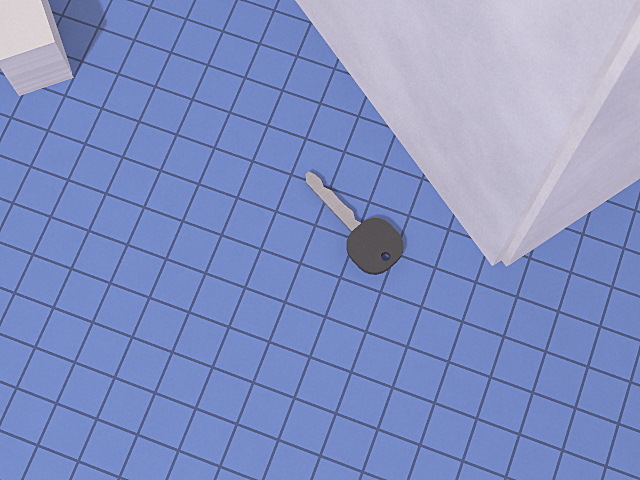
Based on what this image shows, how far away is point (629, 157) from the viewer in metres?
0.387

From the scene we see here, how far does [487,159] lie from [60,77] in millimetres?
200

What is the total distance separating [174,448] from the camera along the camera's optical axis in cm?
41.9

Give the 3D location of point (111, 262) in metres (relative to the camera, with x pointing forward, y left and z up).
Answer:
(0.442, 0.088, -0.009)

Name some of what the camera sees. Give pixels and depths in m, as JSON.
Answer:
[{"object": "key", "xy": [363, 234], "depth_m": 0.440}]

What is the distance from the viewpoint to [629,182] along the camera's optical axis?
0.442 meters

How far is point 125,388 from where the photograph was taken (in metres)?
0.426

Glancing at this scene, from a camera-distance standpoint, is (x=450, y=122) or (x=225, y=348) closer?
(x=450, y=122)

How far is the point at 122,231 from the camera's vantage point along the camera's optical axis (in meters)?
0.446

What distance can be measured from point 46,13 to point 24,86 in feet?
0.114

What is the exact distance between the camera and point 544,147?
32.2 centimetres

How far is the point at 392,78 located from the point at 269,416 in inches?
5.66

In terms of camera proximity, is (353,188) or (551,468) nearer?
(551,468)

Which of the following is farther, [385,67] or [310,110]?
[310,110]

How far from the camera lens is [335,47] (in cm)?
46.3

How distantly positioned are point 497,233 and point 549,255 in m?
0.043

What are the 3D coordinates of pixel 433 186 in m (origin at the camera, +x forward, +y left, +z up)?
(0.450, -0.049, 0.023)

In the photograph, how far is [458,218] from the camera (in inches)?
17.48
